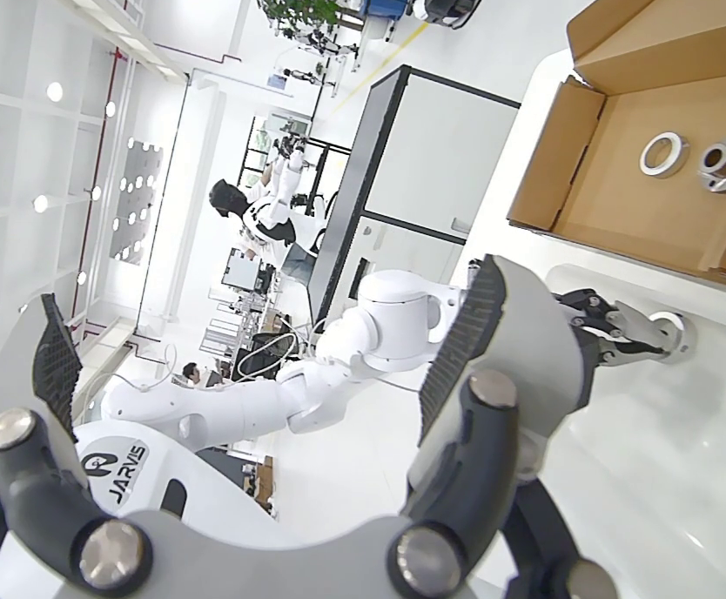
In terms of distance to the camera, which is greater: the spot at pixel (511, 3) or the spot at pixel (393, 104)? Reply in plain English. The spot at pixel (511, 3) is the farther one.
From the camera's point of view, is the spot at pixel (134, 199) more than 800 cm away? nope
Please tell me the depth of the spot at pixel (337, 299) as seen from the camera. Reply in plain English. Close to 117 cm.
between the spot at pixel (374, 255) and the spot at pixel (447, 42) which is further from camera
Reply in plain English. I'd go with the spot at pixel (447, 42).
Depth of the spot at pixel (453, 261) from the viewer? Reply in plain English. The depth is 123 cm.
